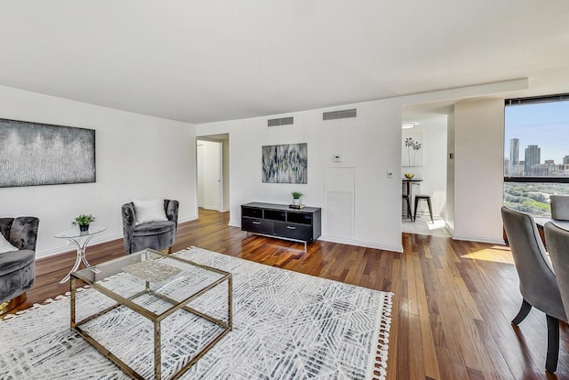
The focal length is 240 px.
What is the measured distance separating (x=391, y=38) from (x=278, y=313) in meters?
2.58

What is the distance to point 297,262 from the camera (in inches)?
131

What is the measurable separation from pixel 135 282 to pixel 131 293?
219 millimetres

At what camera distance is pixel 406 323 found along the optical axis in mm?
2003

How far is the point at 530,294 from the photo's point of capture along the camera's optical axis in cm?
172

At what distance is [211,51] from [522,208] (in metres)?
5.59

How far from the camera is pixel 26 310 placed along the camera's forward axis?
2094 mm

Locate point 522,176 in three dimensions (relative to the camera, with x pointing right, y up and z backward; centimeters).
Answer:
(424, 24, -424)

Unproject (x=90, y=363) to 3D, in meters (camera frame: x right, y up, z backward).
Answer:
(-1.31, -1.16, -1.55)

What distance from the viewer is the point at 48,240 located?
349 centimetres

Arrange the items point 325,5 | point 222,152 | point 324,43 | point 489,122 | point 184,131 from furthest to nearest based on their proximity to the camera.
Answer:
point 222,152, point 184,131, point 489,122, point 324,43, point 325,5

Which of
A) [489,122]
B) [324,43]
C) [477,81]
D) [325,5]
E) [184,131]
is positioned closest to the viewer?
[325,5]

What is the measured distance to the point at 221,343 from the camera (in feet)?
5.69

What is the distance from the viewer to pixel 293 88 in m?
3.26

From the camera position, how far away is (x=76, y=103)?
3.76 metres

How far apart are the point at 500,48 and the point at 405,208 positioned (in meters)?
4.43

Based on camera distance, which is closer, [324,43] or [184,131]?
[324,43]

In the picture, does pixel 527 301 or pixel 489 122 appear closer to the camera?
pixel 527 301

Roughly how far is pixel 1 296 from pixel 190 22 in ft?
9.32

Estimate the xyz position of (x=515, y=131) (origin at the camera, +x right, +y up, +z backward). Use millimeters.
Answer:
(4096, 1035, -4233)

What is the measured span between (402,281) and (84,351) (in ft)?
9.90

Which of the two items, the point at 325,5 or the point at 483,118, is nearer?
the point at 325,5

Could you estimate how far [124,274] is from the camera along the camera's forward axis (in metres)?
2.17
